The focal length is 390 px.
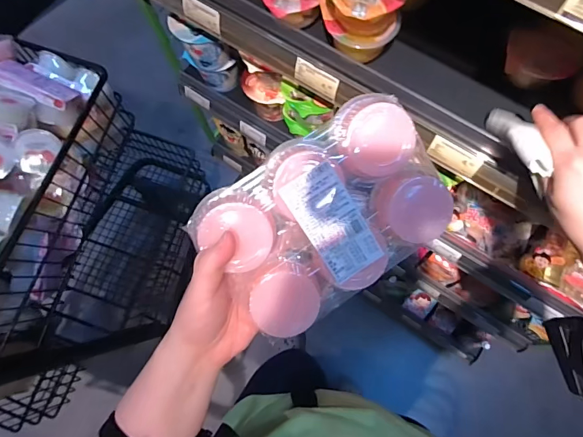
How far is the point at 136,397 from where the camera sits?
0.338 meters

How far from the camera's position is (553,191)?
14.61 inches

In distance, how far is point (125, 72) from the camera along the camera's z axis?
7.188ft

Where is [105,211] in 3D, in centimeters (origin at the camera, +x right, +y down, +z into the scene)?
(-63.3, -2.1, 141.4)

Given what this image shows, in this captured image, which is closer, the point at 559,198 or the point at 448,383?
the point at 559,198

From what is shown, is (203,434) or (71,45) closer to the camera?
(203,434)

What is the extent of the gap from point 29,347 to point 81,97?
459 millimetres

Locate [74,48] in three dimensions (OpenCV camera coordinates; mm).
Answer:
(-1094, -866, 2102)

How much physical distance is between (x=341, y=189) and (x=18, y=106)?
641 mm

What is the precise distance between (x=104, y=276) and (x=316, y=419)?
1.160 meters

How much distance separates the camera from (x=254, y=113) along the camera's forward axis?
0.837m

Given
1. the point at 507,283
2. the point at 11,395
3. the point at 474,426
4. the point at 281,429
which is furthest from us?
the point at 474,426

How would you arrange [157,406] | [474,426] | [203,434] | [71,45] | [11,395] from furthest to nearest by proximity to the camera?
[71,45]
[474,426]
[11,395]
[203,434]
[157,406]

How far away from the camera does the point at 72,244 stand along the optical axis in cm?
80.5

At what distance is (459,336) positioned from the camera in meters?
1.302

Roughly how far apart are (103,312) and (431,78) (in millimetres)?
1561

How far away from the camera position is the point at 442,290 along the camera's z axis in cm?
103.4

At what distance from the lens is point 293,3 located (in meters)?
0.475

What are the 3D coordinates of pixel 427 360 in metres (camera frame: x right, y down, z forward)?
(0.503, 0.520, 1.405)

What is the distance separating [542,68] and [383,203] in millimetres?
287

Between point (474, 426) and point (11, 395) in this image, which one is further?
point (474, 426)

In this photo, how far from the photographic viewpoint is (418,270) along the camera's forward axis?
104.9 centimetres

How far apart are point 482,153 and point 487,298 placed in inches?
24.64
